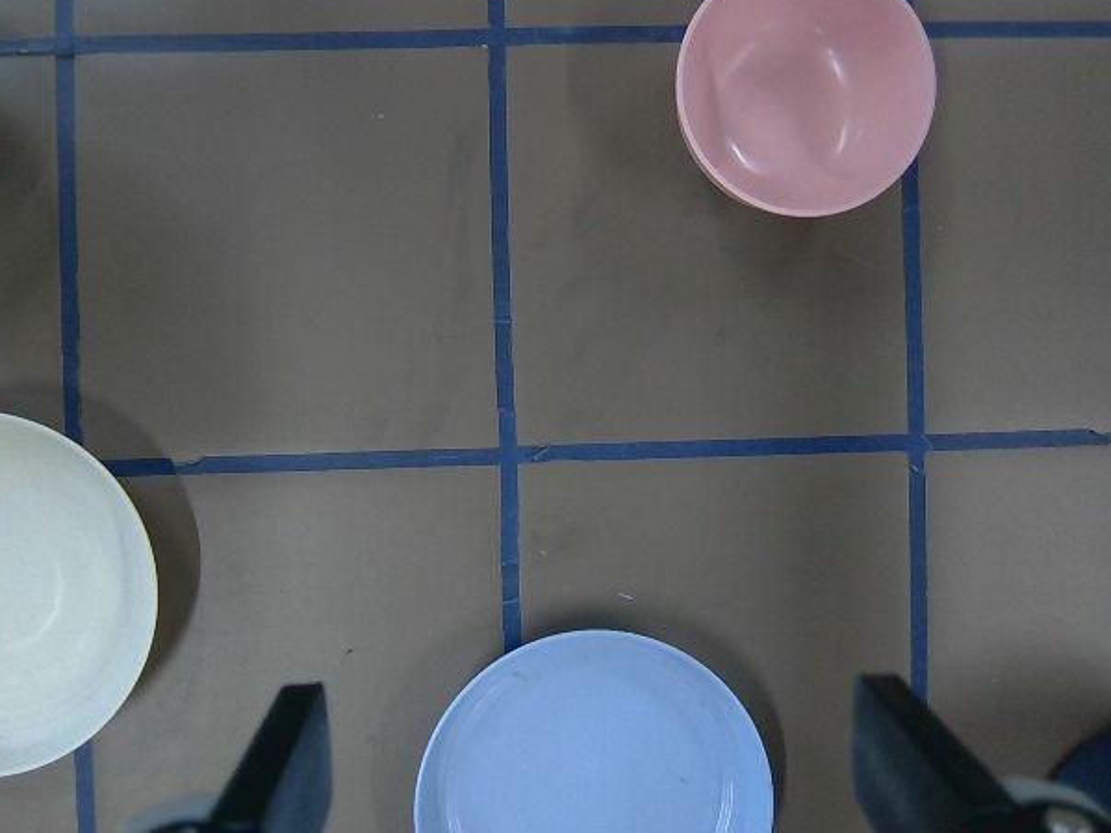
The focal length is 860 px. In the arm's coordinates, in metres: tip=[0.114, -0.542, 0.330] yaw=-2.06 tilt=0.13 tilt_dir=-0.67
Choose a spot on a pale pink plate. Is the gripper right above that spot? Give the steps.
Pale pink plate: at (804, 89)
Going straight down, the gripper lands at: (532, 508)
Gap right in the picture ~ 0.159 m
Gap up in the picture ~ 0.236 m
Picture right, in the arm's axes = (cos(yaw), sin(yaw)) = (cos(-2.06), sin(-2.06)) = (-0.470, -0.883)
Picture up, in the arm's axes = (-sin(yaw), cos(yaw)) = (0.883, -0.470)
Move = gap right * picture right + gap up * picture up = 0.159 * (-0.470, -0.883) + 0.236 * (0.883, -0.470) = (0.134, -0.251) m
Goal = tip + move = (0.114, -0.542) + (0.134, -0.251) = (0.248, -0.793) m
Distance to move = sqrt(0.134**2 + (-0.251)**2) = 0.285 m
Lined up (within 0.02 m)? 0.285 >= 0.02, so no
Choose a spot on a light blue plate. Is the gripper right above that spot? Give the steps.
Light blue plate: at (594, 731)
Going straight down, the gripper lands at: (532, 508)
Gap right in the picture ~ 0.034 m
Gap up in the picture ~ -0.129 m
Picture right, in the arm's axes = (cos(yaw), sin(yaw)) = (cos(-2.06), sin(-2.06)) = (-0.470, -0.883)
Picture up, in the arm's axes = (-sin(yaw), cos(yaw)) = (0.883, -0.470)
Move = gap right * picture right + gap up * picture up = 0.034 * (-0.470, -0.883) + (-0.129) * (0.883, -0.470) = (-0.130, 0.031) m
Goal = tip + move = (0.114, -0.542) + (-0.130, 0.031) = (-0.016, -0.511) m
Distance to move = sqrt((-0.130)**2 + 0.031**2) = 0.134 m
Lined up (within 0.02 m)? 0.134 >= 0.02, so no
